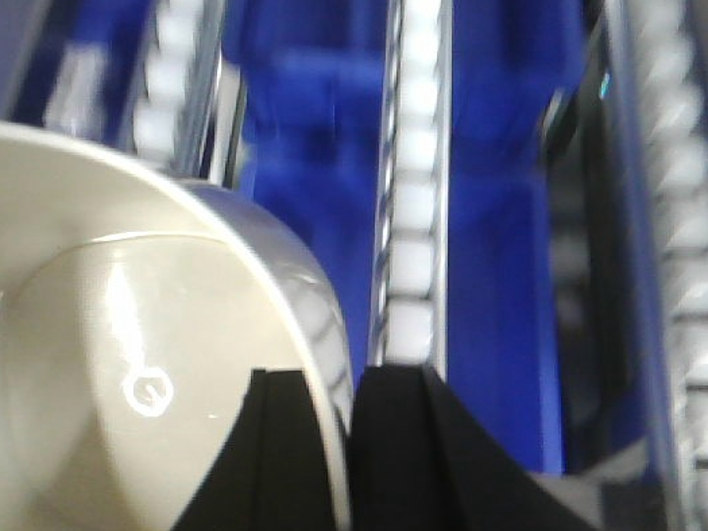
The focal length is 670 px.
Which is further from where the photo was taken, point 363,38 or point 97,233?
point 363,38

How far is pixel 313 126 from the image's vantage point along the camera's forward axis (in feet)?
2.704

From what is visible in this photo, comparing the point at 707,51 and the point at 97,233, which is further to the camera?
the point at 707,51

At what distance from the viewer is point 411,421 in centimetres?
10.0

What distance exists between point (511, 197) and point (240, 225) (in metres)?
0.761

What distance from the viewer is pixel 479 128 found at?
2.653 feet

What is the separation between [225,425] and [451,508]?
0.335 ft

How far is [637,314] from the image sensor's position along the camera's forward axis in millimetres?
370

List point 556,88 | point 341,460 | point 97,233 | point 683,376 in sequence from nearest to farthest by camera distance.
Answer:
point 341,460 → point 97,233 → point 683,376 → point 556,88

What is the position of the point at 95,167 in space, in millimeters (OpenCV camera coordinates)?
(-51, -19, 131)

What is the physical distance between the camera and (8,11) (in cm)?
37.2

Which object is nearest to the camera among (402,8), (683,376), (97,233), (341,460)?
(341,460)

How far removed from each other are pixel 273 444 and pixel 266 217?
52 mm

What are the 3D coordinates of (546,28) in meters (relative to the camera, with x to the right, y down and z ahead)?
(0.229, -0.283, 0.791)

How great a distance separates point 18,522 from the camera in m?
0.167

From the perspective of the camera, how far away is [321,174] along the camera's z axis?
0.829 meters

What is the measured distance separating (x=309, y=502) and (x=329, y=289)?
0.060m

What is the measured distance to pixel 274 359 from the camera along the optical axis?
0.166m

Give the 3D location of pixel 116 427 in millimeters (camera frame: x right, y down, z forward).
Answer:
(-61, 42, 174)

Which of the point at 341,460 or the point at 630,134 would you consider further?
the point at 630,134

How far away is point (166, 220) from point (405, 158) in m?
0.233

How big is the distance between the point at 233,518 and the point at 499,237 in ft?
2.649

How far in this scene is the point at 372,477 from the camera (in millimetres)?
88
